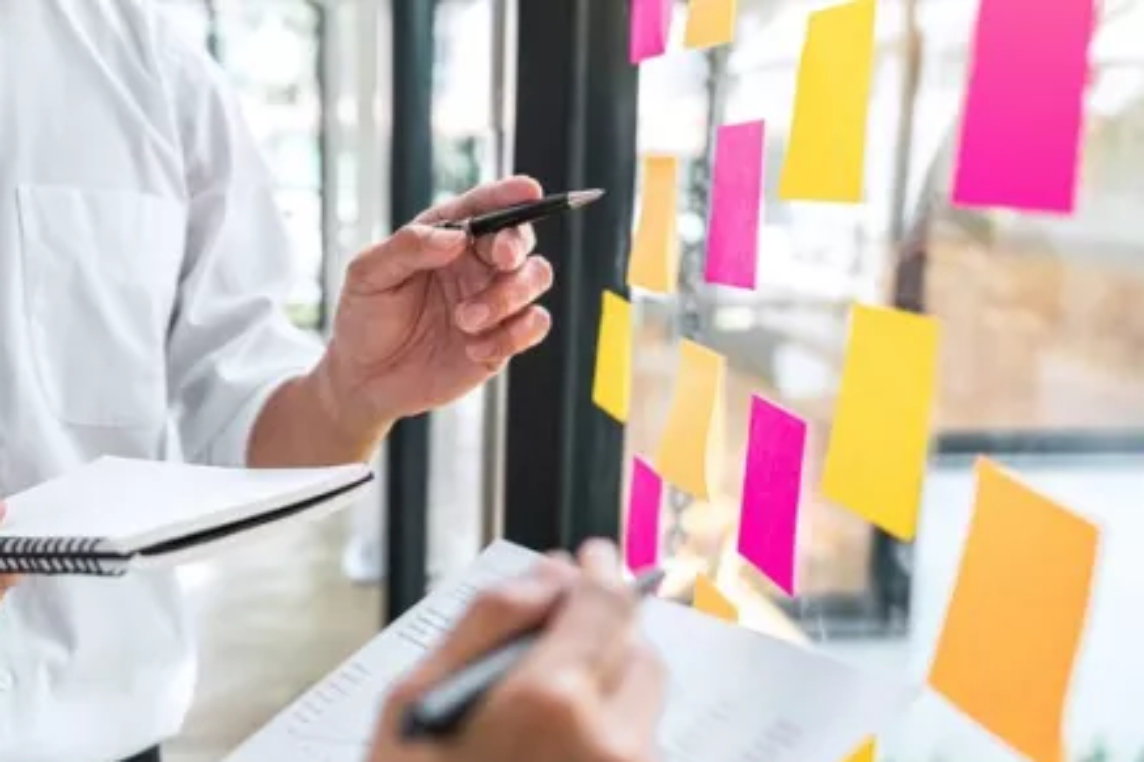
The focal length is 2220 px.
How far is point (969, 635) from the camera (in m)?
0.797
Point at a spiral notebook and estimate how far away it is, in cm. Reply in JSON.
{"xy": [132, 519], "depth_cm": 78.6}
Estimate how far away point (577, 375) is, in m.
1.280
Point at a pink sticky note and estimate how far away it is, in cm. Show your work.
Location: (773, 490)
Edges: (770, 577), (773, 404)
Apparent size = √((773 − 770)² + (577 − 404)²) = 173 px
True size ≈ 7.5 cm
Distance from the camera = focal length × true size / apparent size = 2220 × 7.5 / 173 = 96.2 cm
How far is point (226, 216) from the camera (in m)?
1.119
